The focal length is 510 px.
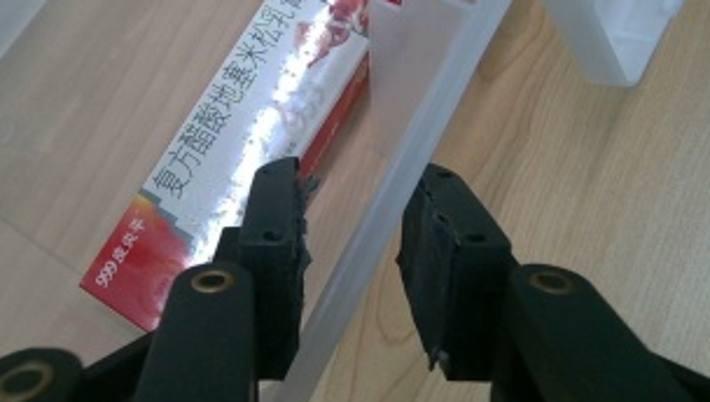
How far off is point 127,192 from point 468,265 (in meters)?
0.148

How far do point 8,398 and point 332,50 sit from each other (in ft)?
0.466

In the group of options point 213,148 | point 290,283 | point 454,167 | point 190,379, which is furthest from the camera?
point 454,167

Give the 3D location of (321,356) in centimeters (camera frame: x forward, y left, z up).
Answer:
(8.7, 0.6, -2.6)

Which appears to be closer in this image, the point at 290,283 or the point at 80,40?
the point at 290,283

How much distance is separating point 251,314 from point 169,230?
0.103m

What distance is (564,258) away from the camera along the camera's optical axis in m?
0.181

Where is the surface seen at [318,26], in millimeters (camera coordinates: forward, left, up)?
(171, 13, 60)

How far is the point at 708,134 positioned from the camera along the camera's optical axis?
0.190 metres

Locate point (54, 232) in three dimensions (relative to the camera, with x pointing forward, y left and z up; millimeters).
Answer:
(180, 113, -12)

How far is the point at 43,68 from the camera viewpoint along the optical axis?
7.66 inches

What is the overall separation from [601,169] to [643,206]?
0.018 m

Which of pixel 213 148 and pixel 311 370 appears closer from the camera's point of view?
pixel 311 370

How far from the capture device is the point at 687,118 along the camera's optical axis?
0.626ft

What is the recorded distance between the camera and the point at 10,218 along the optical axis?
18.1cm

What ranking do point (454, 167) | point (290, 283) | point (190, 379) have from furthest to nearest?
1. point (454, 167)
2. point (290, 283)
3. point (190, 379)

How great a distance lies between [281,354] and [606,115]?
0.523ft

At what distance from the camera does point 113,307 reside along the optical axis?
0.155m

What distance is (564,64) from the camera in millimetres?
195

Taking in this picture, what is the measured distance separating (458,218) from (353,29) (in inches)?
4.27

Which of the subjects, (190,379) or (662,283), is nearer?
(190,379)

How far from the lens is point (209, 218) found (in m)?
0.160

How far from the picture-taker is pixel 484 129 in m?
0.190
